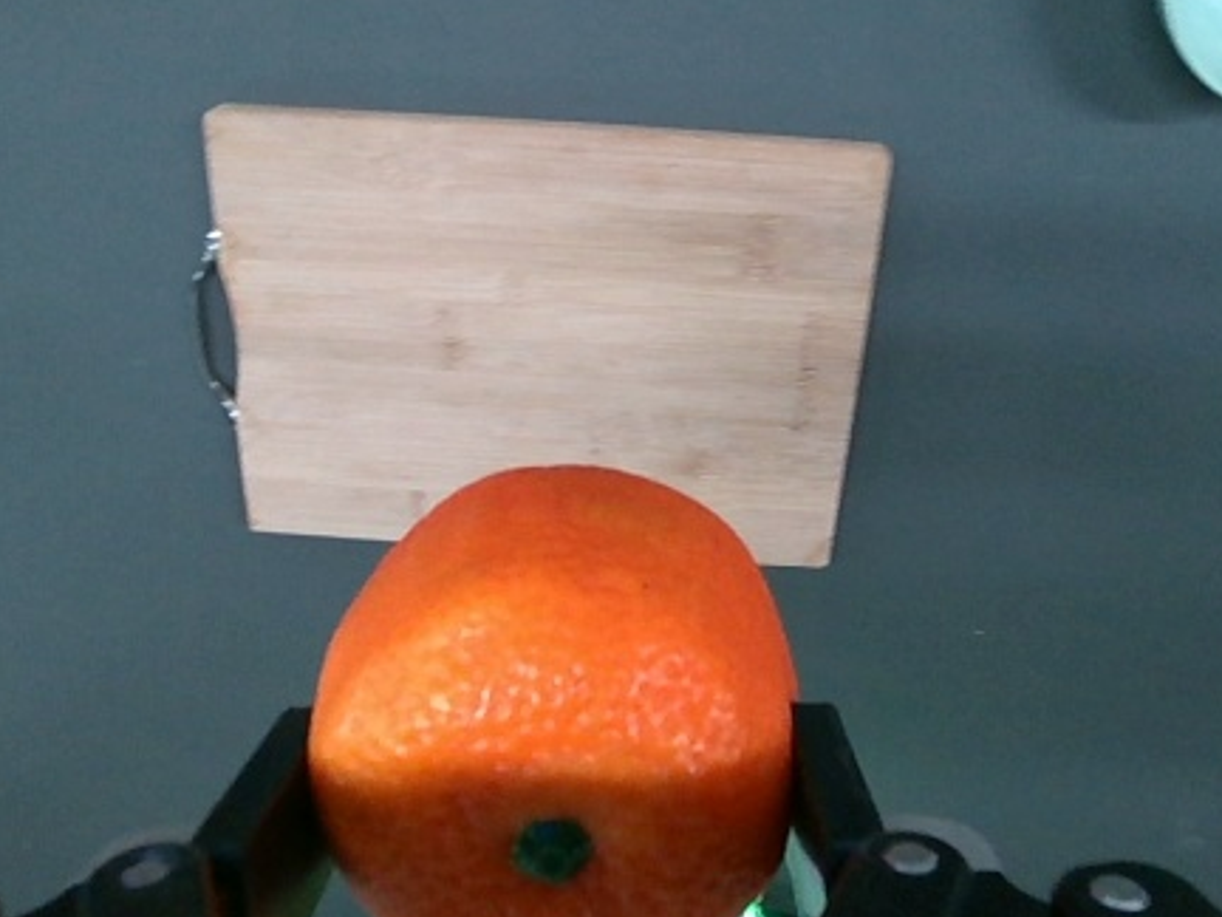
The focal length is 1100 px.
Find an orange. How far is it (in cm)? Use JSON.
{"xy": [550, 734], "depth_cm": 12.1}
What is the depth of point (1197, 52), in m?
0.471
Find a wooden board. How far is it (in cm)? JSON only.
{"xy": [468, 301], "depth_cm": 56.0}
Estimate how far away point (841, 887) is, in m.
0.110
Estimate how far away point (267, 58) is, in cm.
52.3
